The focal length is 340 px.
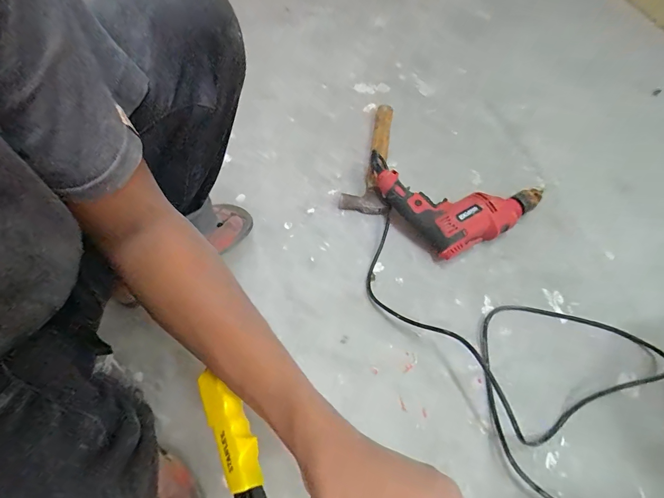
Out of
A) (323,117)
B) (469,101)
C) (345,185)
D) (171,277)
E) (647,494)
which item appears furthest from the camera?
(469,101)

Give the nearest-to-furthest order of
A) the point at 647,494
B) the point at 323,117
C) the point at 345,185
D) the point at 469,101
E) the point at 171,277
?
the point at 171,277, the point at 647,494, the point at 345,185, the point at 323,117, the point at 469,101

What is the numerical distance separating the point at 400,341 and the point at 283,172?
40.6 cm

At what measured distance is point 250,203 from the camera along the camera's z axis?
67.2cm

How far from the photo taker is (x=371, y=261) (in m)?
0.592

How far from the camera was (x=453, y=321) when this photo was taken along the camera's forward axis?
0.555m

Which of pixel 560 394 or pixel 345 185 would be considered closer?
pixel 560 394

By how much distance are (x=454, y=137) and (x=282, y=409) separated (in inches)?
28.07

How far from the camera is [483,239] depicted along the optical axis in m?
0.599

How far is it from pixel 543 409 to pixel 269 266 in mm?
480

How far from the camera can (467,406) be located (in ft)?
1.634

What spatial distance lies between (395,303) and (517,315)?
197mm

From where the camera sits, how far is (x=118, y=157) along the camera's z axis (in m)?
0.247

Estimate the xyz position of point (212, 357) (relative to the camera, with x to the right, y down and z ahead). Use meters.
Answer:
(-0.094, 0.085, 0.266)

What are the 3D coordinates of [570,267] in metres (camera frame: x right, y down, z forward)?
(0.410, 0.031, 0.583)

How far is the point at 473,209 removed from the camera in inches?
22.71

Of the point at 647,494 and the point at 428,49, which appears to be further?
the point at 428,49

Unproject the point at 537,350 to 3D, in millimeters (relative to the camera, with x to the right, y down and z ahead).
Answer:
(319, 158, 526)

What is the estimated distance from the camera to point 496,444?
472mm

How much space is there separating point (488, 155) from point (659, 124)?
0.532 meters

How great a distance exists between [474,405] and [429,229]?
282 mm

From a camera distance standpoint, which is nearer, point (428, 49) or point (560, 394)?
point (560, 394)

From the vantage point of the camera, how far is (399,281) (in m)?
0.589
